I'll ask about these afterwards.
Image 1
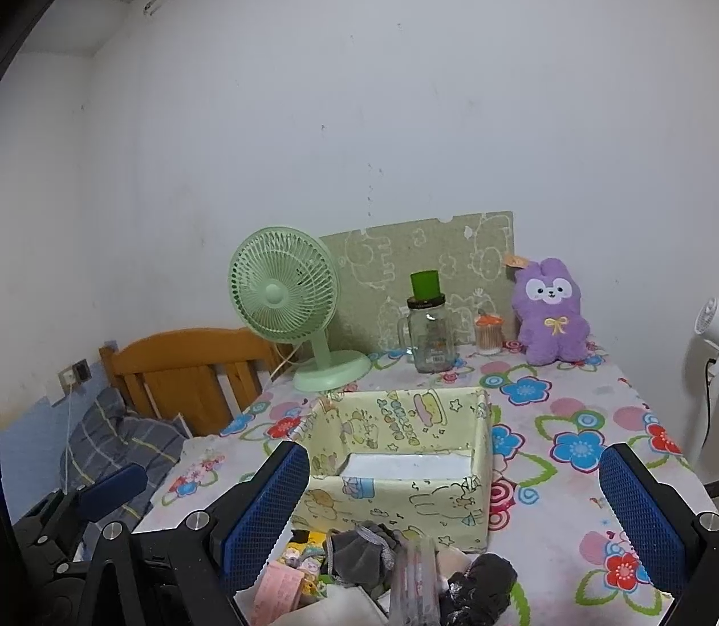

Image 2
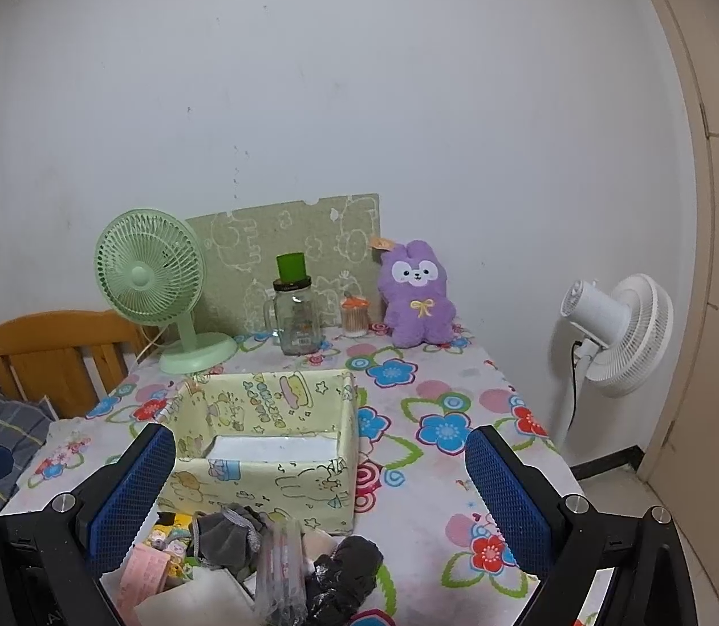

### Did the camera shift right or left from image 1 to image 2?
right

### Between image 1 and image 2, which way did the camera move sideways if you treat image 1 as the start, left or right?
right

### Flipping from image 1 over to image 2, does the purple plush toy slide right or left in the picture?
left

